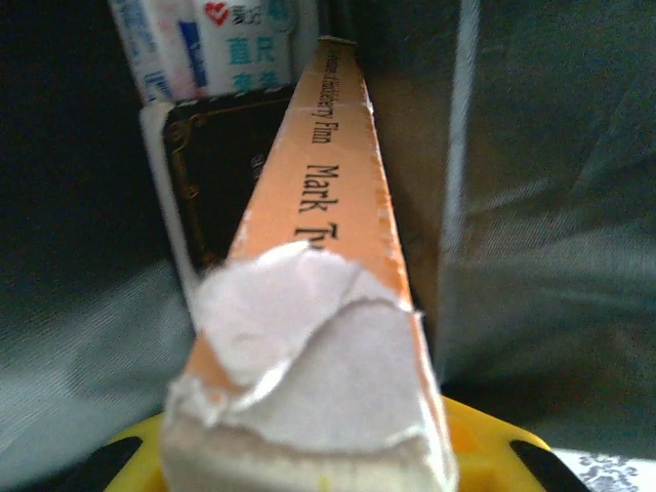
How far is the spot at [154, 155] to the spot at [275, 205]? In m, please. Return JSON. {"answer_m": 0.119}
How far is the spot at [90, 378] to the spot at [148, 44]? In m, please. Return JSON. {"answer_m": 0.136}
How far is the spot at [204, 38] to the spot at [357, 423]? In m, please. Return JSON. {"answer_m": 0.167}
